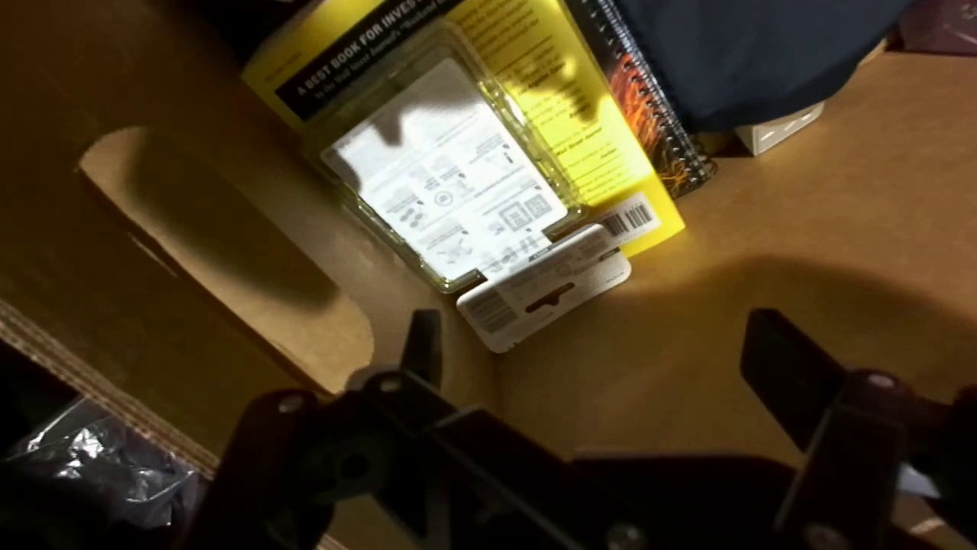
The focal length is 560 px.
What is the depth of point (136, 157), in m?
0.167
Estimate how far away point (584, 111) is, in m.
0.282
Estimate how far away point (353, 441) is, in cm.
11.2
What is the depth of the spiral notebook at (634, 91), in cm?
29.9
